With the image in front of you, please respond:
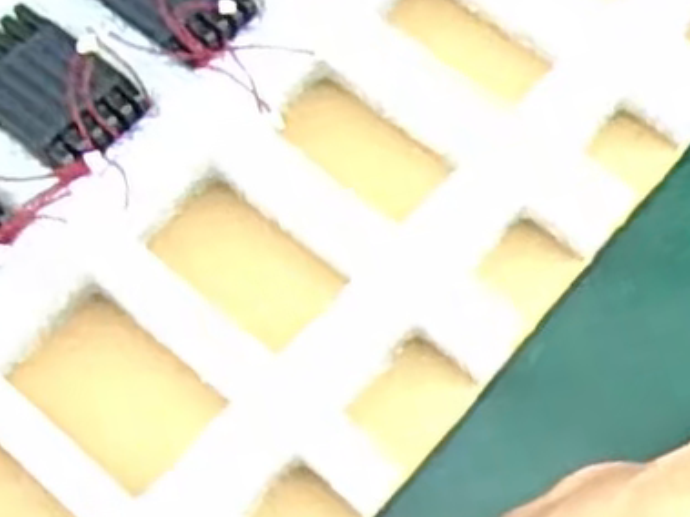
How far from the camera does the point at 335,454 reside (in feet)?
0.725

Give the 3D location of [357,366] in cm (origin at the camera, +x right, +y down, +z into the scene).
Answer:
(0.2, 2.1, 22.7)

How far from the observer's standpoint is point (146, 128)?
0.782 ft

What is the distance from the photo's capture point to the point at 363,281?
0.770 feet

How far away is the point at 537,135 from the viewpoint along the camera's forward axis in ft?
0.839

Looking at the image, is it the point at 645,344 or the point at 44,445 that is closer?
the point at 44,445

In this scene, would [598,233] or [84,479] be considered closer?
[84,479]

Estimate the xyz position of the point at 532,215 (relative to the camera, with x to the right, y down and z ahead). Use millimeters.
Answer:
(39, -9, 249)

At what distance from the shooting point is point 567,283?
0.246 meters

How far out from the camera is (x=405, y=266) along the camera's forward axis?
9.41 inches

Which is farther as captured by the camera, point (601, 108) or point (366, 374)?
point (601, 108)

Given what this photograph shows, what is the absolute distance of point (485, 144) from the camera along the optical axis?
25.4 centimetres

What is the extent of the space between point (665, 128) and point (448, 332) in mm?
69

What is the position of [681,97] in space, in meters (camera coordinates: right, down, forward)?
(0.074, -0.035, 0.261)

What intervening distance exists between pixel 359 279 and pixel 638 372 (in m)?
0.061

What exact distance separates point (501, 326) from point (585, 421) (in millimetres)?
25

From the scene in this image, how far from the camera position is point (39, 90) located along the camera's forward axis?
246mm

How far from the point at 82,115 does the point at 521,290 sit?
96 mm

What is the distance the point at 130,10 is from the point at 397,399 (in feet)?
0.327

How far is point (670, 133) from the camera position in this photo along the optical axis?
10.17 inches

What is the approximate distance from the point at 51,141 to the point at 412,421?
91 millimetres
